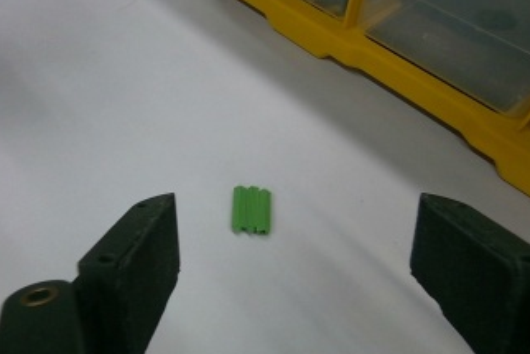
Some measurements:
(1) For the green block near (252, 209), the stationary target, which direction must the organizer near (494, 153) be moved horizontally in the image?
a. left
b. right
Solution: a
(2) If the robot picked up the green block near (252, 209), which way would it have to carry it in the image to reach the organizer near (494, 153), down or up?
a. up
b. down
Solution: a
(3) From this view, does the green block near (252, 209) appear wider than 5 cm?
a. Yes
b. No
Solution: b
